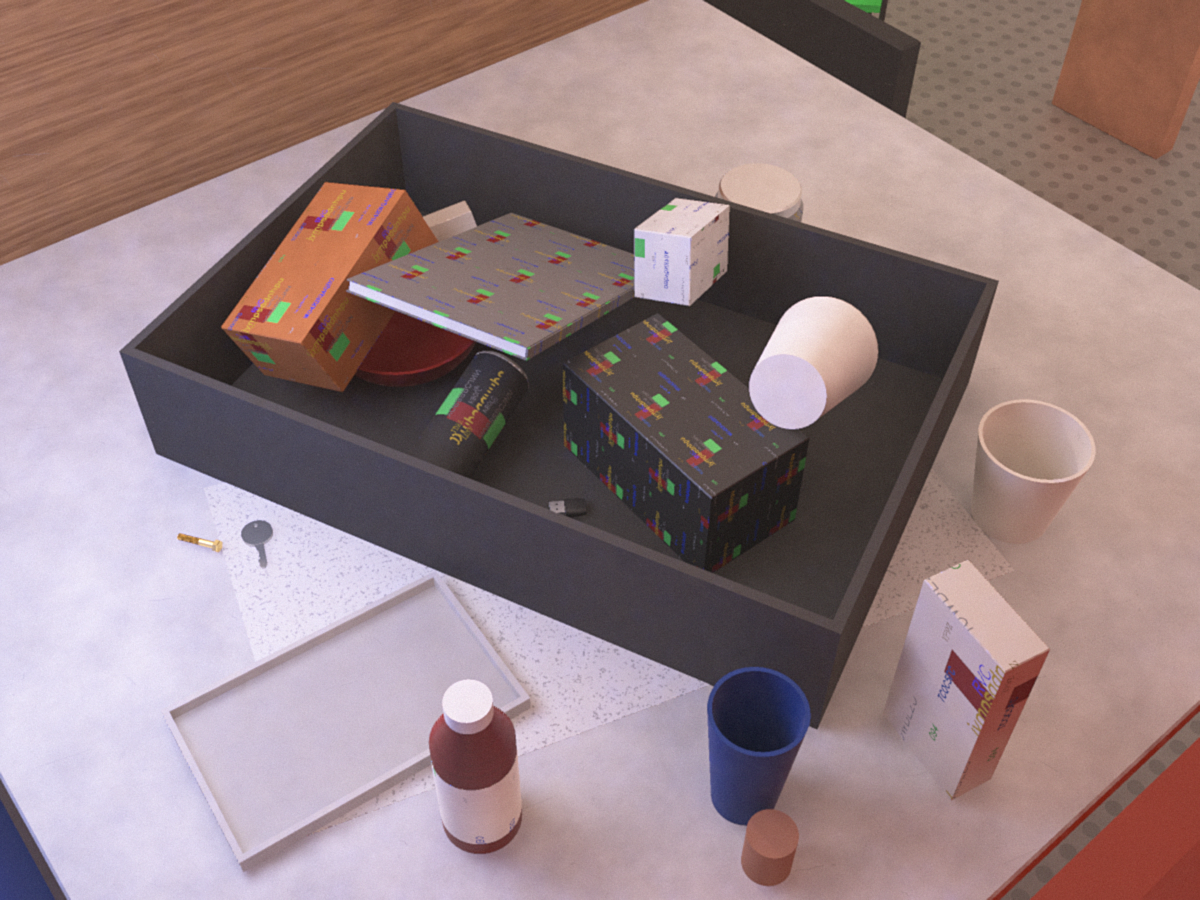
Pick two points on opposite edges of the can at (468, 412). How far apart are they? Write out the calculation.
Actual size ≈ 5.2 cm
Opposite edges: (446, 398), (499, 433)
Size in pixels = sqrt((499 - 446)^2 + (433 - 398)^2) = 64 px
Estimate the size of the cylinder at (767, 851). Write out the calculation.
Actual size ≈ 5.1 cm
Opposite edges: (759, 884), (778, 811)
Size in pixels = sqrt((778 - 759)^2 + (884 - 811)^2) = 75 px
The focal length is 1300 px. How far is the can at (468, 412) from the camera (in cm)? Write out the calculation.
Distance = focal length * actual size / size in pixels = 1300 * 5.2 / 64 = 105.6 cm
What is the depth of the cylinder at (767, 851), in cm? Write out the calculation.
Distance = focal length * actual size / size in pixels = 1300 * 5.1 / 75 = 88.4 cm
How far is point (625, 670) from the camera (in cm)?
97.1
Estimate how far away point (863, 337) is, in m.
1.031
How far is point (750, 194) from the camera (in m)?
1.214
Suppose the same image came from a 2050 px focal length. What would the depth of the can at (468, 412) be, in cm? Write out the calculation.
Distance = focal length * actual size / size in pixels = 2050 * 5.2 / 64 = 166.6 cm
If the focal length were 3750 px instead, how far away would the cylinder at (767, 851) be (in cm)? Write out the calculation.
Distance = focal length * actual size / size in pixels = 3750 * 5.1 / 75 = 255.0 cm
